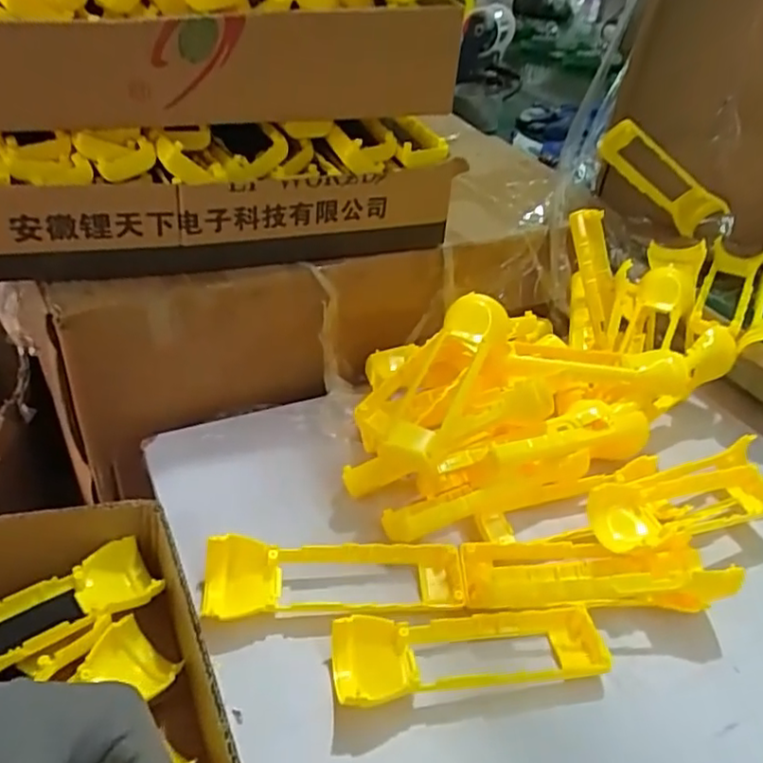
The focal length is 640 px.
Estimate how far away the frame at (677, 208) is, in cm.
69.1
